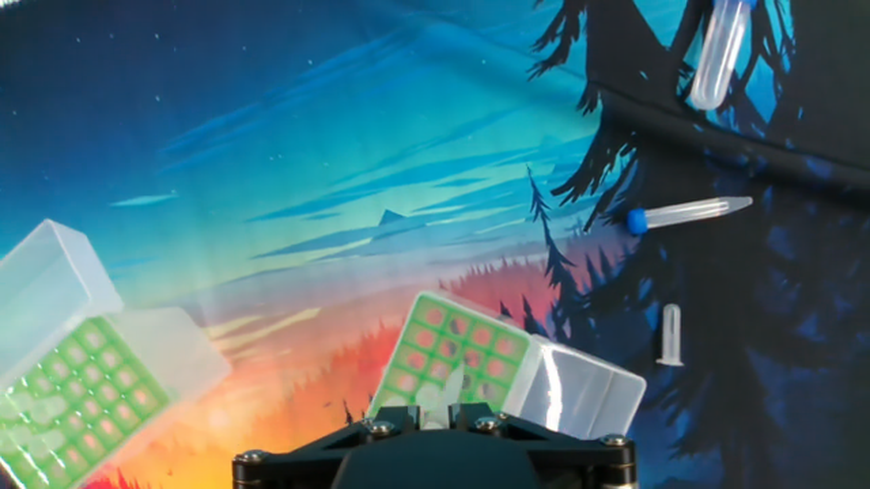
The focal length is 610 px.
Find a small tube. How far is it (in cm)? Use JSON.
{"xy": [721, 34], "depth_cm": 53.1}
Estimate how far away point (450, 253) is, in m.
0.560
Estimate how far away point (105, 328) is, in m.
0.444
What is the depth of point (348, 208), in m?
0.566
